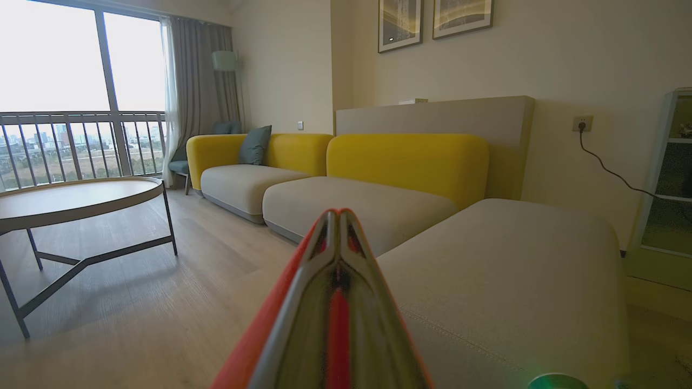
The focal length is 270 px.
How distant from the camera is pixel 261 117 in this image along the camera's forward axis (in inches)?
131.33

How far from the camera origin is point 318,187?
1.588m

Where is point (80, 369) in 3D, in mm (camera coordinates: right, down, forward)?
(-825, 580, 782)

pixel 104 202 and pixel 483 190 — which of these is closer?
pixel 104 202

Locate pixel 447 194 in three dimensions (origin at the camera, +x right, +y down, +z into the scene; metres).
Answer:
(0.563, 0.047, 1.432)

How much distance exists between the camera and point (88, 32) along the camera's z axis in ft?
8.495

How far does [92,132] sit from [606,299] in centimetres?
399.3

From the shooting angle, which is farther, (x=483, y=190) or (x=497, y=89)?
(x=497, y=89)

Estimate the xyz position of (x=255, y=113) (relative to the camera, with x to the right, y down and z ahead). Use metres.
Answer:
(-1.125, -0.943, 3.414)

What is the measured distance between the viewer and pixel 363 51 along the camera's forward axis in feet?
8.244

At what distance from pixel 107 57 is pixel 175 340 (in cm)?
327.6

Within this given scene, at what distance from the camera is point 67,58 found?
250.2 centimetres

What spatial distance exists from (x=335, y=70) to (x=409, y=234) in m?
1.909

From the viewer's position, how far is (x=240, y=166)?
8.145 ft

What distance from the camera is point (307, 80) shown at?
104.47 inches

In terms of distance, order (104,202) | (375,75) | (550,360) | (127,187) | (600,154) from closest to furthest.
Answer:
1. (550,360)
2. (104,202)
3. (127,187)
4. (600,154)
5. (375,75)

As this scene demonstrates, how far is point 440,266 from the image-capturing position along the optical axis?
25.76 inches

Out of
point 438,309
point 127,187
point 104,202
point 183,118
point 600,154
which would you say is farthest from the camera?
point 183,118

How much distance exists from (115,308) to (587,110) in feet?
8.297

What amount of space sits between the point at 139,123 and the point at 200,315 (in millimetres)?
2966

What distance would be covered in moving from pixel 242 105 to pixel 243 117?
166 millimetres

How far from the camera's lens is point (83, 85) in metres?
2.629

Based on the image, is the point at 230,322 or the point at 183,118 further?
the point at 183,118
